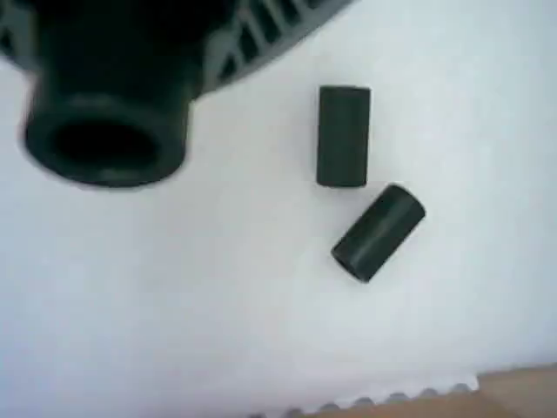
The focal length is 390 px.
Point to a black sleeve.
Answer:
[343, 137]

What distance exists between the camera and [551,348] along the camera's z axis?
22.3cm
